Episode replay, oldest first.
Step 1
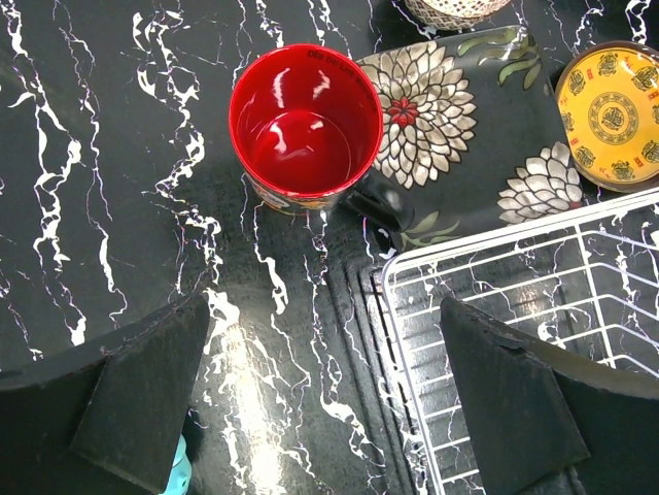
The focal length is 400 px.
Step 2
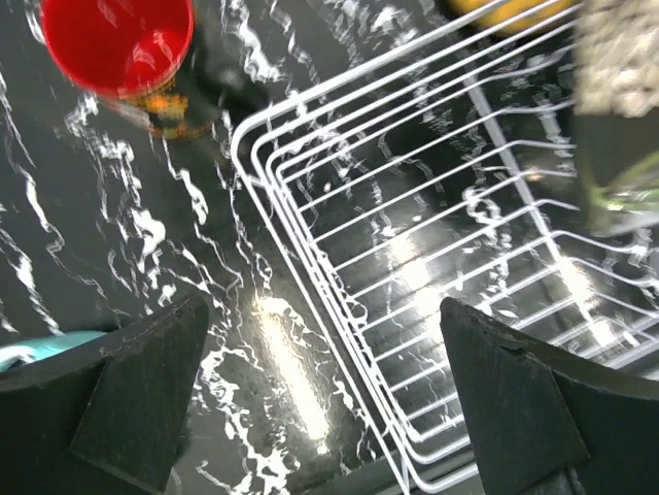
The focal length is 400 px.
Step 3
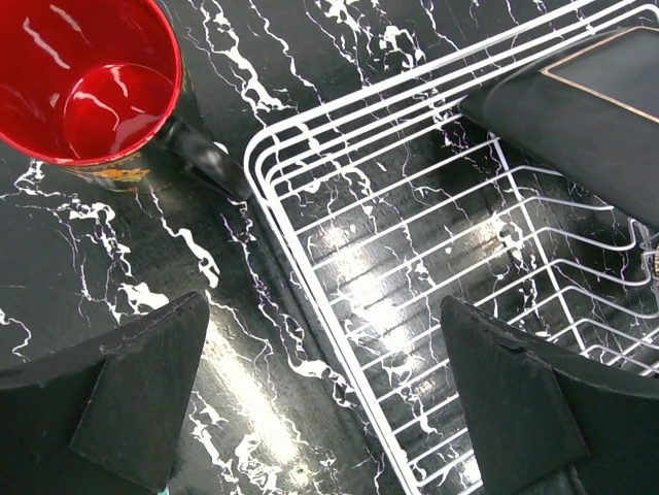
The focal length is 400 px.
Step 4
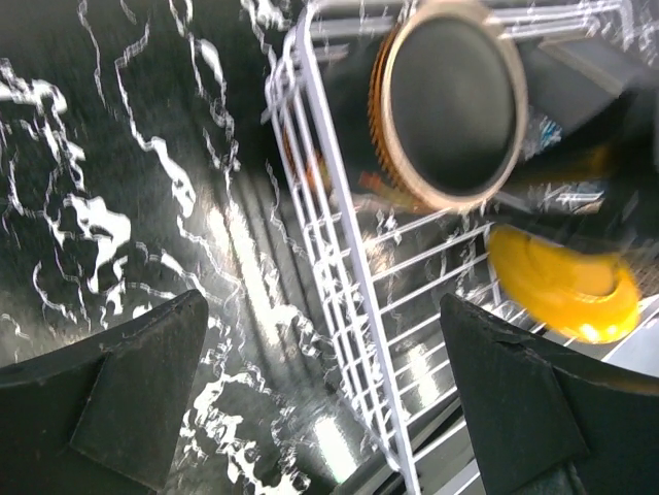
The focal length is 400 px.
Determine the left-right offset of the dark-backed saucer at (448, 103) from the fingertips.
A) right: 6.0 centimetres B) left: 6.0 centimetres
A
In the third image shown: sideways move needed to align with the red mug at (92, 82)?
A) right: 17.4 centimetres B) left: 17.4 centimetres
B
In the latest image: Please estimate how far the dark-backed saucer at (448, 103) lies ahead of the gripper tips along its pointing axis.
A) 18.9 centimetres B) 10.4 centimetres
B
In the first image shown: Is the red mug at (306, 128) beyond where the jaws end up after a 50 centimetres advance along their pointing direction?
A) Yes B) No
B
